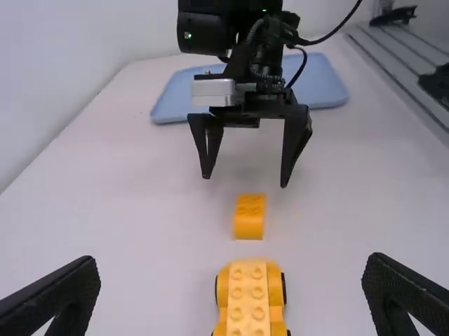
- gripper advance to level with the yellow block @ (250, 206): 190 mm
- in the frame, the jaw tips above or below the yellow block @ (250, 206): below
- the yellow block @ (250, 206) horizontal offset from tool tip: 21 mm right
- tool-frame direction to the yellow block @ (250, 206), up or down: down
